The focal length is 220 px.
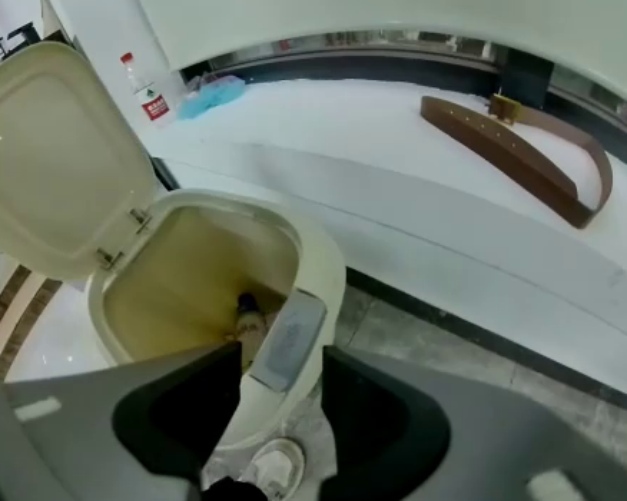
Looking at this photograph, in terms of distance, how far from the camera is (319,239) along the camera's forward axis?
0.18 m

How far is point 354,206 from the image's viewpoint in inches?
12.45

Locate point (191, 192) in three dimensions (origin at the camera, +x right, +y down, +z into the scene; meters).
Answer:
(-0.161, -0.077, 0.252)

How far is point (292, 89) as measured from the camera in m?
0.44

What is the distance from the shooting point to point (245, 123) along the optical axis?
1.202 ft

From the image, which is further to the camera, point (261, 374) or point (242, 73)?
point (242, 73)

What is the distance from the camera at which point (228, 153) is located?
0.37 metres

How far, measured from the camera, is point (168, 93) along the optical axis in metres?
0.54

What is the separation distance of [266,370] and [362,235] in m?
0.28

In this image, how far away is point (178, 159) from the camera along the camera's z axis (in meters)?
0.51

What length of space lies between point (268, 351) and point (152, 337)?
0.841 feet

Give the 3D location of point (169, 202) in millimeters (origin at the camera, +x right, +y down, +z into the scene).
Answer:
(-195, -66, 251)

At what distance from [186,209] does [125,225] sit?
8.6cm

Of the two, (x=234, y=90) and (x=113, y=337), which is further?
(x=234, y=90)

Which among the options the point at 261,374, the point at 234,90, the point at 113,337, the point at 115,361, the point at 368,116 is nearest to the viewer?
the point at 261,374

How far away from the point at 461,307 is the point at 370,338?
0.21 m

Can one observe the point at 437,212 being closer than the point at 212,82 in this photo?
Yes

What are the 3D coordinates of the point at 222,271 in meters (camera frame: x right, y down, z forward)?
(-0.185, 0.044, 0.416)

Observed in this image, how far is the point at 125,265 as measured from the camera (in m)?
0.22

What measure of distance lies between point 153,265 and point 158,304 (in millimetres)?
66

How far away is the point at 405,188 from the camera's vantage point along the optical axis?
0.24 metres

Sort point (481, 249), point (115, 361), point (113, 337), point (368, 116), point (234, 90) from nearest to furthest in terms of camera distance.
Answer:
point (115, 361) → point (113, 337) → point (481, 249) → point (368, 116) → point (234, 90)

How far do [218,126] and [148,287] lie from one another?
0.35 meters
